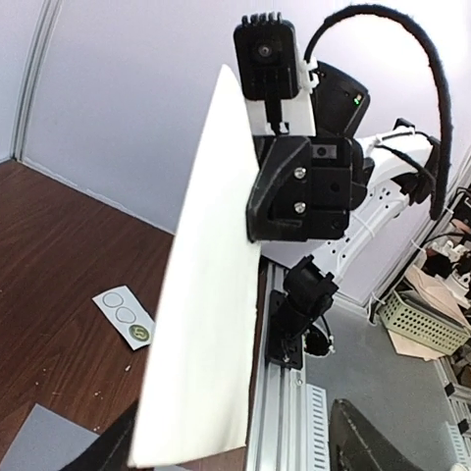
<question>With col = int(2 * x / width), which index would the small white sticker strip at pixel (120,306) get, column 0 or column 1?
[A] column 1
[B] column 0</question>
<answer>[B]</answer>
<question>From the wrist camera's view, which side of the small white sticker strip at pixel (120,306) faces toward the gripper: left or right?
[A] right
[B] left</question>
<answer>[A]</answer>
